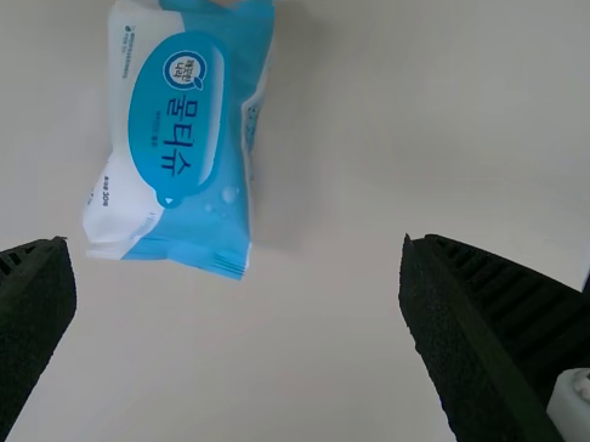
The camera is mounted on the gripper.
Need depth of pixel <291, 227> from the camera. Answer: 0.284m
What is the depth value of pixel <340, 185>? Answer: 0.287m
Please determine how far apart pixel <291, 227> and pixel <340, 185> are. Answer: 0.039m
Camera-to-pixel <324, 322> range? Answer: 0.288m
